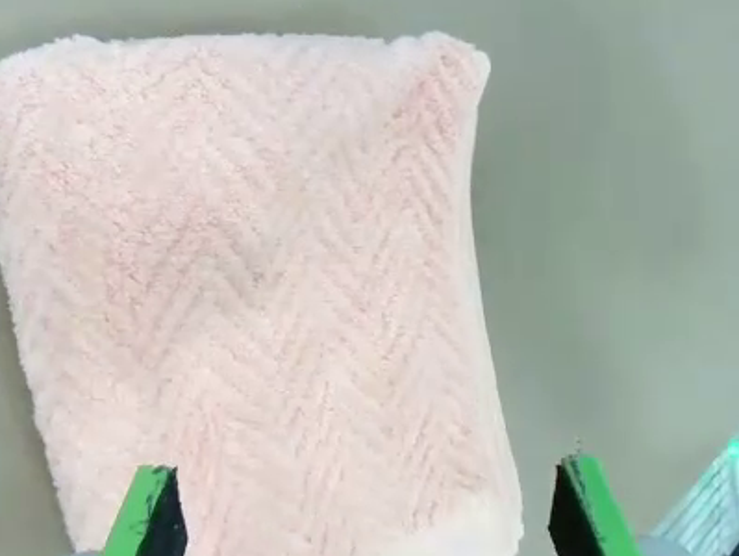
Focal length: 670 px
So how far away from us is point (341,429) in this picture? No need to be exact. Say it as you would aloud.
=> Two hundred forty-seven millimetres.
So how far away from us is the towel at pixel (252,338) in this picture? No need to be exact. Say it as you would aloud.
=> Two hundred twenty-seven millimetres.
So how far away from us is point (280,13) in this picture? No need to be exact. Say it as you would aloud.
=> Two hundred eighty-nine millimetres.
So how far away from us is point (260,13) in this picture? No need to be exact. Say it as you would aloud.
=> Two hundred eighty-two millimetres.
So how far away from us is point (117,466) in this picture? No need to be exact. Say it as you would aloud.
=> One hundred ninety-six millimetres.
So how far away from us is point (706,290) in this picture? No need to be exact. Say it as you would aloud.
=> Five hundred forty-six millimetres.
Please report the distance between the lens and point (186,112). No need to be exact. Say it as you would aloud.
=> Two hundred eight millimetres.
